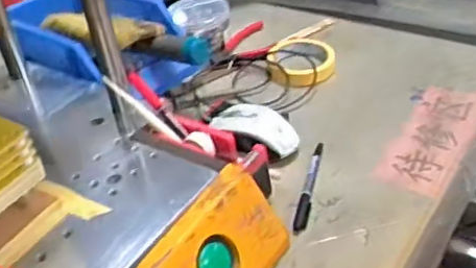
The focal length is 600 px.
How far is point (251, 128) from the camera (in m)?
0.71
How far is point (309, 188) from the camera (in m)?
0.66
